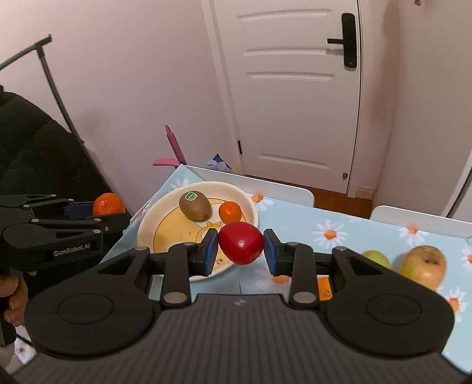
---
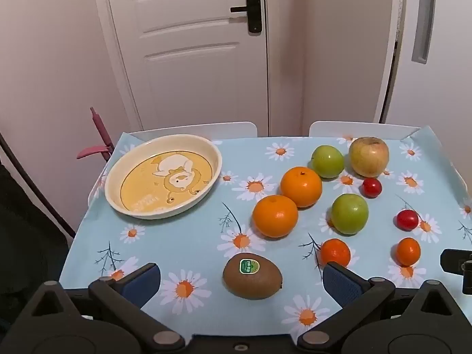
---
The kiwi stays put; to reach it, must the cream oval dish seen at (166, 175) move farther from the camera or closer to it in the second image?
Closer
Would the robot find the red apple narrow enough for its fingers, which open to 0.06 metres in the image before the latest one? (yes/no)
Yes
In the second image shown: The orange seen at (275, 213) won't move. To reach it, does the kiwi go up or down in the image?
Up
